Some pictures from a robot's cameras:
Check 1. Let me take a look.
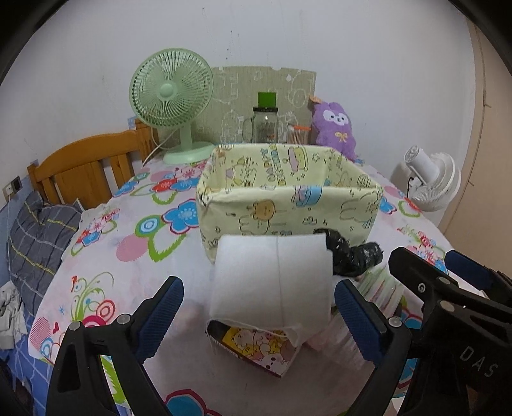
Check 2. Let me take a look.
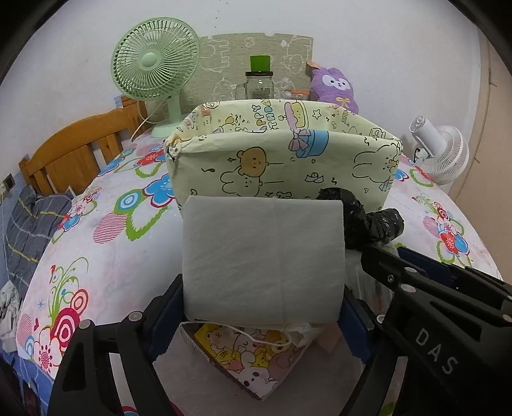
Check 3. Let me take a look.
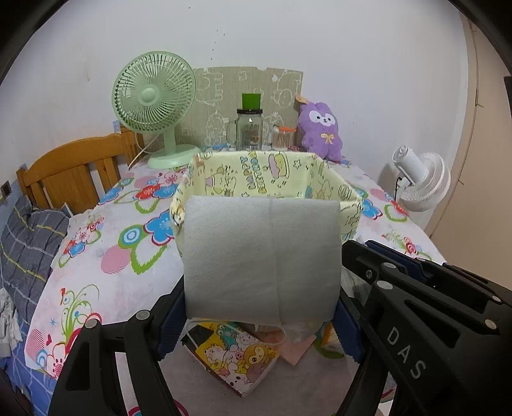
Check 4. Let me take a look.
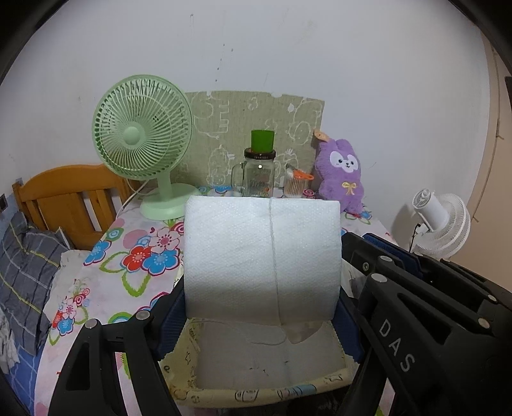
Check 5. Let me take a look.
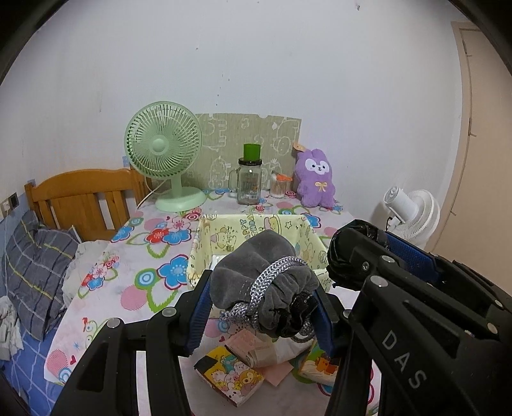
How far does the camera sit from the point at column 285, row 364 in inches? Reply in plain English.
From the look of it, the point at column 285, row 364 is 8.2 inches from the camera.
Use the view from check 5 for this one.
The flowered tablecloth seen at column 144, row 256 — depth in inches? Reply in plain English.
The camera is separated from the flowered tablecloth seen at column 144, row 256 by 14.8 inches.
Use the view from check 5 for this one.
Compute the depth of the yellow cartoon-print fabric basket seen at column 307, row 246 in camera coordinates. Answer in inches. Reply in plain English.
Seen from the camera, the yellow cartoon-print fabric basket seen at column 307, row 246 lies at a depth of 13.1 inches.
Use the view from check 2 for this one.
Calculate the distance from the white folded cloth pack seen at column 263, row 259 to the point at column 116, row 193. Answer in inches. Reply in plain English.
The vector from the white folded cloth pack seen at column 263, row 259 to the point at column 116, row 193 has a length of 11.3 inches.
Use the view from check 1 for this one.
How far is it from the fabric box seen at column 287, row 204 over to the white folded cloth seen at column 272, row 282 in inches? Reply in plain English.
The fabric box seen at column 287, row 204 and the white folded cloth seen at column 272, row 282 are 2.9 inches apart.
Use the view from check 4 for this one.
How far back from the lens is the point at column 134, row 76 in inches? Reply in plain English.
The distance from the camera to the point at column 134, row 76 is 8.5 inches.
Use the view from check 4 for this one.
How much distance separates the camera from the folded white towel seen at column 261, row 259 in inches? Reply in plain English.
From where the picture was taken, the folded white towel seen at column 261, row 259 is about 3.5 inches away.
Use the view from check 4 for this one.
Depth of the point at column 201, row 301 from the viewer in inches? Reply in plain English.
The camera sees the point at column 201, row 301 at a depth of 3.5 inches.
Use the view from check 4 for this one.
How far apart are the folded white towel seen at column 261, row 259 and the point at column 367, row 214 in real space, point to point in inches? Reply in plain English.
Between the folded white towel seen at column 261, row 259 and the point at column 367, row 214, the distance is 20.4 inches.
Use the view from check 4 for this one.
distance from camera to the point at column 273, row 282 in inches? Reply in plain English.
The estimated depth of the point at column 273, row 282 from the camera is 3.4 inches.
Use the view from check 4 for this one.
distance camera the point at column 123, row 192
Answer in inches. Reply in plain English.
In camera coordinates, the point at column 123, row 192 has a depth of 20.4 inches.
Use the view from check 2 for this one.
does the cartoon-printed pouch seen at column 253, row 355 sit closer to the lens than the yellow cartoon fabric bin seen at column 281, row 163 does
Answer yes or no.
yes
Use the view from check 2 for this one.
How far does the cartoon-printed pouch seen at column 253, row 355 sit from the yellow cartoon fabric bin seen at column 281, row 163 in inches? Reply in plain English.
From the yellow cartoon fabric bin seen at column 281, row 163 to the cartoon-printed pouch seen at column 253, row 355 it is 4.8 inches.
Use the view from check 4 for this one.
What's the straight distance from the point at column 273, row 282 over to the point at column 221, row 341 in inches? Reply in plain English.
The direct distance between the point at column 273, row 282 and the point at column 221, row 341 works out to 6.8 inches.
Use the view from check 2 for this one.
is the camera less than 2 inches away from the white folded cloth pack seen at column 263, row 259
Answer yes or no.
no
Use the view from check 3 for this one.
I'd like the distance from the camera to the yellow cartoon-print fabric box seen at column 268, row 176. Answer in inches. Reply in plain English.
The distance between the lens and the yellow cartoon-print fabric box seen at column 268, row 176 is 12.1 inches.
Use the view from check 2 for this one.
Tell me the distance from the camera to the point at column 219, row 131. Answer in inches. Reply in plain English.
From where the picture was taken, the point at column 219, row 131 is about 9.6 inches away.
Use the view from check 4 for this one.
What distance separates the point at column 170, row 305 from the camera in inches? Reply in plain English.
The point at column 170, row 305 lies at roughly 3.1 inches from the camera.
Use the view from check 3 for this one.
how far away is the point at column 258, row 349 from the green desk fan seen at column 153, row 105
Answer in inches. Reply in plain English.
Going straight from the green desk fan seen at column 153, row 105 to the point at column 258, row 349 covers 19.1 inches.
